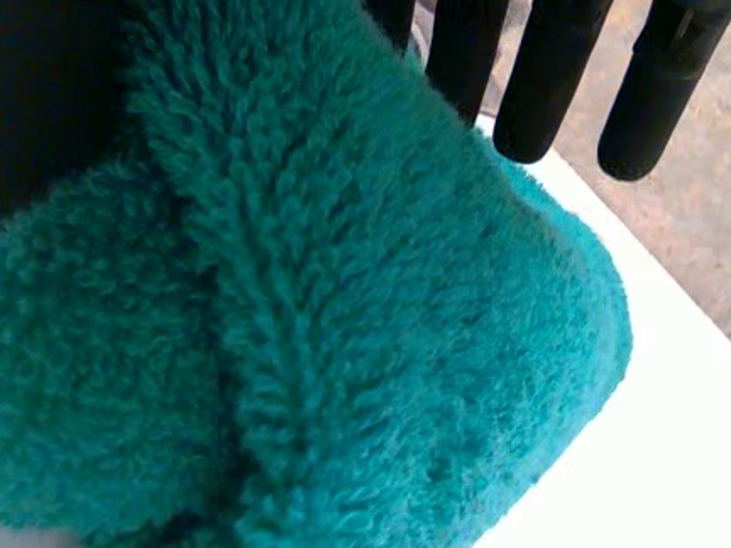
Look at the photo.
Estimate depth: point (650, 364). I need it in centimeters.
approx. 33.2 cm
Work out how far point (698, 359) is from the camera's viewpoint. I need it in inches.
approx. 16.7 in
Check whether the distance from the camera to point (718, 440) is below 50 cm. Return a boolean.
true
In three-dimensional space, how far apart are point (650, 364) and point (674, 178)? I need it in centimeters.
approx. 37.0 cm
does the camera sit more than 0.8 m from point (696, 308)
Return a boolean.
false
